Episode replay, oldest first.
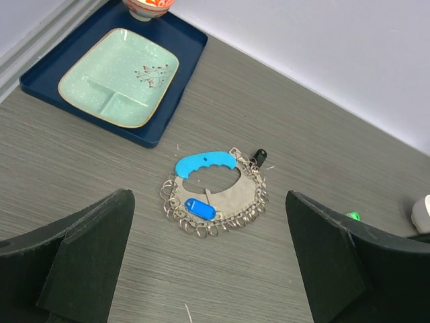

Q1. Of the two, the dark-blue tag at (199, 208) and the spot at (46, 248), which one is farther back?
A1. dark-blue tag at (199, 208)

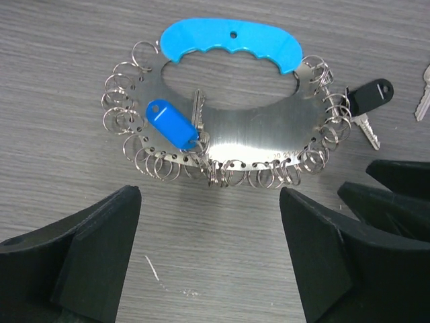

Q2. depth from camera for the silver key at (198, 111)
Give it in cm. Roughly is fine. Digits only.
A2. 22

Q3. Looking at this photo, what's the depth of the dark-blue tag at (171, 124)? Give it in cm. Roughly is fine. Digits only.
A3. 21

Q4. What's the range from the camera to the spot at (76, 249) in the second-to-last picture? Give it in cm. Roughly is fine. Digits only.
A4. 9

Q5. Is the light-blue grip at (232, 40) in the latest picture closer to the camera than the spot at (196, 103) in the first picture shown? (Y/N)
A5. Y

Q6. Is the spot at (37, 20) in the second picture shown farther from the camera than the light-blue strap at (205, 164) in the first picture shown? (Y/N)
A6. N

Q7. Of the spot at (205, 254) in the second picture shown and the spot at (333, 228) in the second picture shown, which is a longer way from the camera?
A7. spot at (205, 254) in the second picture shown

